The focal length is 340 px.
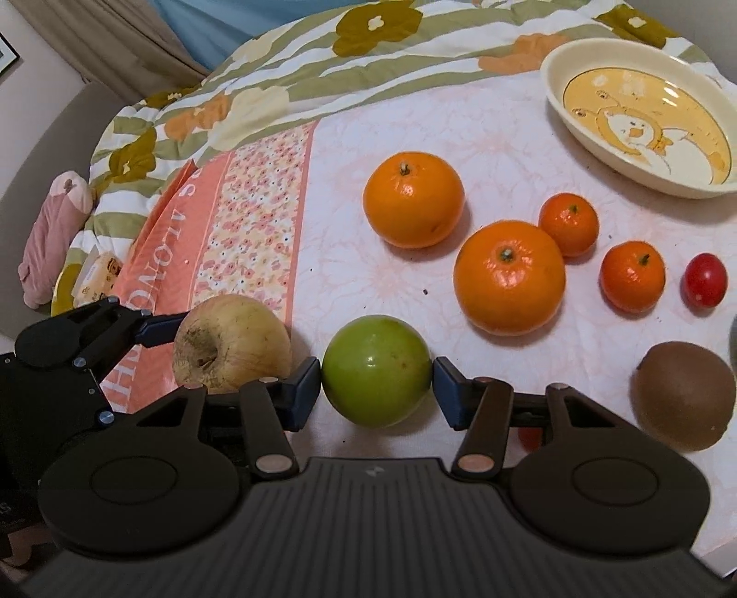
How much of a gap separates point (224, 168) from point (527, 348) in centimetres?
34.9

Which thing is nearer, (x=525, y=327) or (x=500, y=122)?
(x=525, y=327)

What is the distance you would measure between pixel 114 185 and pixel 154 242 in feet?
2.403

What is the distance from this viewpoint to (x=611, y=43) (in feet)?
0.669

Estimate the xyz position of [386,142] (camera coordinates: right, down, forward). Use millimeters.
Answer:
(12, -119, 275)

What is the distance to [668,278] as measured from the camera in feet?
0.486

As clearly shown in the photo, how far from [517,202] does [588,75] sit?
0.174 m

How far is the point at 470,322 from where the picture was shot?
185 mm

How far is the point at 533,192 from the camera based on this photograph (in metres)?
0.205

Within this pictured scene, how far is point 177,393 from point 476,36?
80.8 centimetres

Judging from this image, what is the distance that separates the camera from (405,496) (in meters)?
0.049

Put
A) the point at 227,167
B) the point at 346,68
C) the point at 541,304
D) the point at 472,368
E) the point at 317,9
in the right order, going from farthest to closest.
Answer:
the point at 317,9 > the point at 346,68 > the point at 227,167 > the point at 472,368 > the point at 541,304

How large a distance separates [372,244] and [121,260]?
30.36 inches

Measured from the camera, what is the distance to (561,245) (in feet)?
0.545

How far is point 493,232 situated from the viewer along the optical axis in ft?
0.516

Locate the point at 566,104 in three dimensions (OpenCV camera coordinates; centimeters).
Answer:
(15.8, -14.6, 22.0)

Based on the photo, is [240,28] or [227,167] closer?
[227,167]

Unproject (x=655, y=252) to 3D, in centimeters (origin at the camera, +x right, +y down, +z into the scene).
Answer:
(14.8, -1.6, 13.4)

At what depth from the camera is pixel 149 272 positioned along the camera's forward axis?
27.2 centimetres

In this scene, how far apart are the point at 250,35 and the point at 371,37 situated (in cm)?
81.4

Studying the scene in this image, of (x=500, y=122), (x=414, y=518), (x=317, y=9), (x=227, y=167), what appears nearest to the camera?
(x=414, y=518)

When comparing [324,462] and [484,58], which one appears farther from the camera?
[484,58]

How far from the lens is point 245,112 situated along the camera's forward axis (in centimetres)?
76.4
